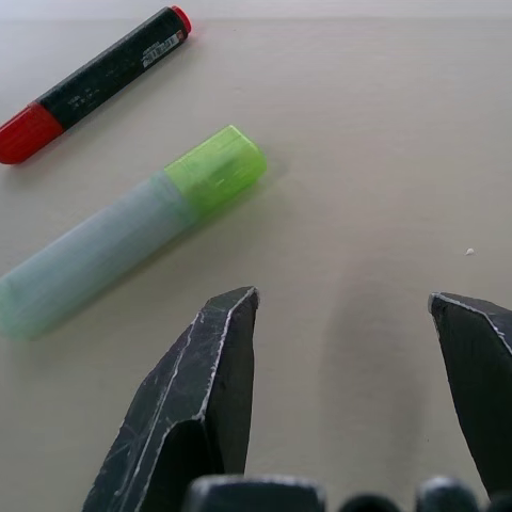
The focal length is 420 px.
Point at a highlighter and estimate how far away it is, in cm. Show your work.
Position in the image: (125, 229)
Edge pixels: (108, 208), (143, 260)
Apparent size = √((143 − 108)² + (260 − 208)²) = 63 px
Real size ≈ 2.6 cm
Distance from the camera = focal length × real size ÷ apparent size = 420 × 2.6 ÷ 63 = 17.3 cm
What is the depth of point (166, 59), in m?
0.232
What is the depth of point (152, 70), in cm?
22.9
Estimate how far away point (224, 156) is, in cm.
16.6
